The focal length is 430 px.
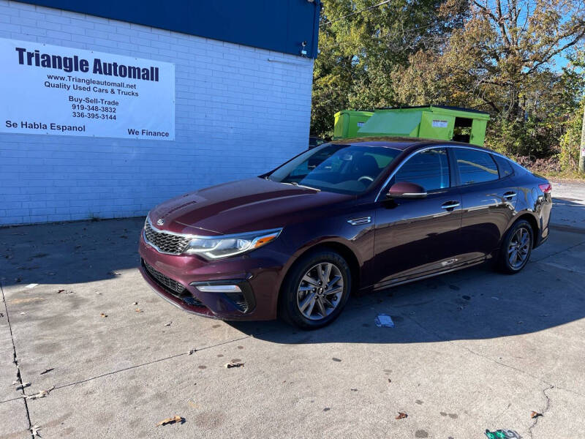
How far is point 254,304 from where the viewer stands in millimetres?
3291

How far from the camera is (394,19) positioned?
87.5 ft

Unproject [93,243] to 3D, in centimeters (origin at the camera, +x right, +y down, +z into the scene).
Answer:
(-288, 34, 621)

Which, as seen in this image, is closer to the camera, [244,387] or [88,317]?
[244,387]

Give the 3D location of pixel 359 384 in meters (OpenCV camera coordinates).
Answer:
(0.47, 1.15, 2.98)

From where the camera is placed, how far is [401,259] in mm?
4086

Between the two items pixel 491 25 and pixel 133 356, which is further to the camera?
pixel 491 25

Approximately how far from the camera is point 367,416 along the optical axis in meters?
2.65

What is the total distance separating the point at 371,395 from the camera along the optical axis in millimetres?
2861

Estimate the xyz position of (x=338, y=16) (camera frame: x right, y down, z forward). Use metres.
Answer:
(3.01, -13.35, 28.14)

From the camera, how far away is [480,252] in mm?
4871

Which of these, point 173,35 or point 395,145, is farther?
point 173,35

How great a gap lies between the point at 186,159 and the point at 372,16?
22.4 metres

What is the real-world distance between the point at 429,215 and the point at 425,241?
0.26 meters

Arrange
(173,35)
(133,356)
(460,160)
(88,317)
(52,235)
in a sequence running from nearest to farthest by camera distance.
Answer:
(133,356), (88,317), (460,160), (52,235), (173,35)

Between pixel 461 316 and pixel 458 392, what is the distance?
130 centimetres

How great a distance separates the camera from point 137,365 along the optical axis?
311 cm

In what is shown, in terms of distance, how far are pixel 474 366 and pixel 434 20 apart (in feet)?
94.2

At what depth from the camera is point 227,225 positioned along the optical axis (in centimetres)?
336

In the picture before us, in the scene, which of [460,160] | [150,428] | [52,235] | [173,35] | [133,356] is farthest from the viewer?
[173,35]

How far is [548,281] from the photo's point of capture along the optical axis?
5258 mm

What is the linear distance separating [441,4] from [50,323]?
2652 centimetres

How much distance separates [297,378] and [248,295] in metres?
0.70
